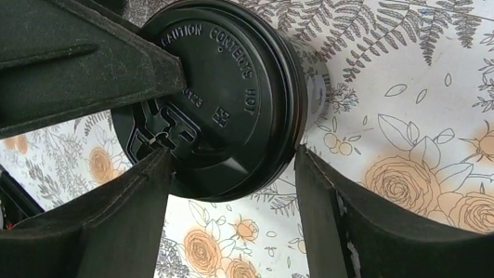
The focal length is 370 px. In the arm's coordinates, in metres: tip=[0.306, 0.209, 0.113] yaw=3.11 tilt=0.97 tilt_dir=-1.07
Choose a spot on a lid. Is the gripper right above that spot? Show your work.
Lid: pixel (232, 128)
Where the gripper would land: (232, 156)
Offset right in the image ≈ 0.003 m
Offset up in the image ≈ 0.011 m
Image right, in the arm's axes = (cos(yaw), sin(yaw)) = (cos(3.11), sin(3.11)) = (-1.000, 0.032)
Image up, in the arm's axes = (-sin(yaw), cos(yaw)) = (-0.032, -1.000)
Move = offset right · image right + offset up · image up = 0.003 · (-1.000, 0.032) + 0.011 · (-0.032, -1.000) = (-0.003, -0.011) m
Target = tip + move = (0.306, 0.209) + (-0.003, -0.011) = (0.303, 0.198) m
Distance to move = √((-0.003)² + (-0.011)²) = 0.011 m
Lined up (within 0.02 m)? 0.011 < 0.02, so yes
